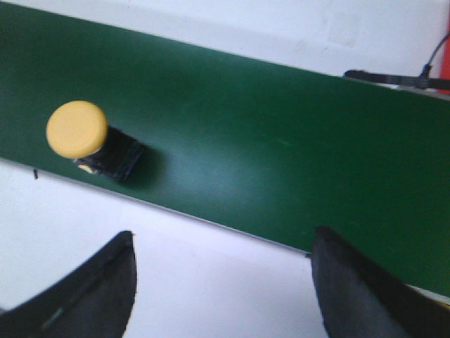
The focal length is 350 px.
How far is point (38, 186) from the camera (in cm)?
36.4
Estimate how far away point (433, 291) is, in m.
0.249
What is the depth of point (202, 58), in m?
0.303
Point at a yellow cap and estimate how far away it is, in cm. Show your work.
Position in the image: (77, 126)
Edges: (46, 129), (107, 129)
Size in pixels = 107 - 46 = 61 px
Real size ~ 3.7 cm
Distance = focal length * real size / size in pixels = 350 * 3.7 / 61 = 21.2 cm
